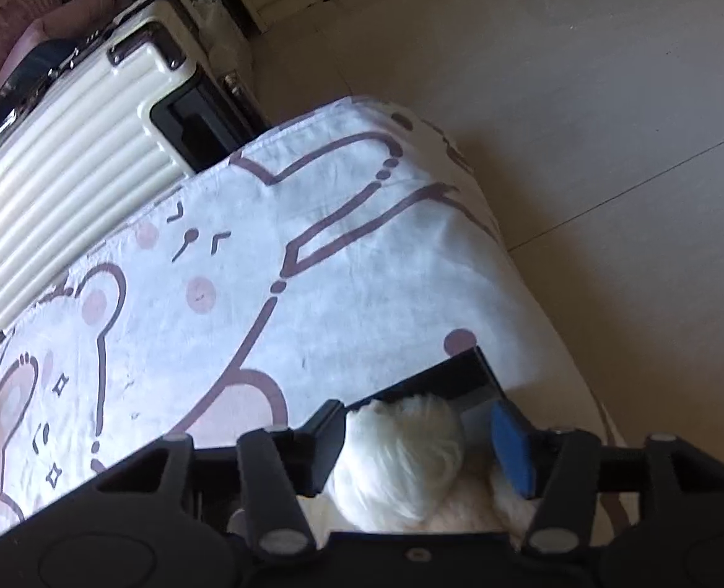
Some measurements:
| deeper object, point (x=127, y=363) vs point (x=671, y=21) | point (x=671, y=21) |
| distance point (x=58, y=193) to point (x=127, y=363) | 0.223 metres |
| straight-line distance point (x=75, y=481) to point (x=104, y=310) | 0.182 metres |
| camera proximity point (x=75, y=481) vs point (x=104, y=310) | point (x=75, y=481) |
